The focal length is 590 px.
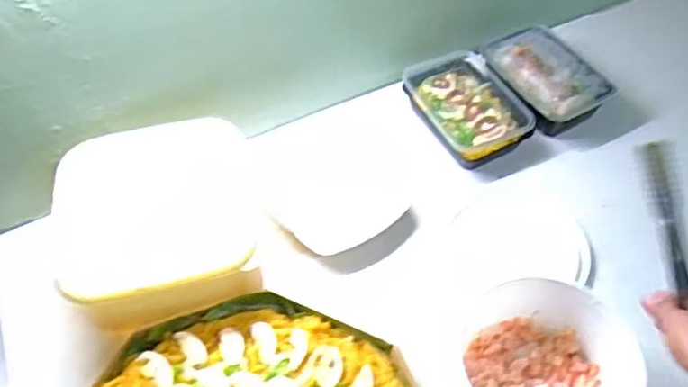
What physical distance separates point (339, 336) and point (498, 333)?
170 mm

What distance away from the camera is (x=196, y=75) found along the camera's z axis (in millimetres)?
710

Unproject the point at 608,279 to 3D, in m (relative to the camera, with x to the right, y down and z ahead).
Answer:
(0.301, 0.098, 0.673)

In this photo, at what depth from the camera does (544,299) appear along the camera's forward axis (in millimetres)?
609

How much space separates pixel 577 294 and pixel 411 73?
39.1cm

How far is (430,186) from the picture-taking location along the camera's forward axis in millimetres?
770

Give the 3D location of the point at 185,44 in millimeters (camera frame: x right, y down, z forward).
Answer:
(-180, -169, 671)

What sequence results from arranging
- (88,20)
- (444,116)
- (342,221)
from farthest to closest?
(444,116) → (342,221) → (88,20)

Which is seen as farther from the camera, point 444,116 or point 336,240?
point 444,116

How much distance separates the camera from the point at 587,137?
2.617 feet

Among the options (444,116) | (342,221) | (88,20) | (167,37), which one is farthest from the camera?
(444,116)

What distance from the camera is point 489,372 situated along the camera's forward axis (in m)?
0.596

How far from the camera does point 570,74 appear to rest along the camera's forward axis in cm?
82.3

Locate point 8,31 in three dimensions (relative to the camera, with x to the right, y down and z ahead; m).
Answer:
(-0.323, -0.157, 0.569)

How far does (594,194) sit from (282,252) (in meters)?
0.407

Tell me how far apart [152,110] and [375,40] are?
31.4 cm

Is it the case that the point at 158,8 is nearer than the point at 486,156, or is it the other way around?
the point at 158,8

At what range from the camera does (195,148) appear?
0.743 m

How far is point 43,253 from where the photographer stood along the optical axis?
26.57 inches

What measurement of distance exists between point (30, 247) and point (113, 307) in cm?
18.1

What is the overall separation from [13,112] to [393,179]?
44.8 centimetres

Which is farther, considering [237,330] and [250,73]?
[250,73]

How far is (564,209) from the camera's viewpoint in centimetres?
74.8
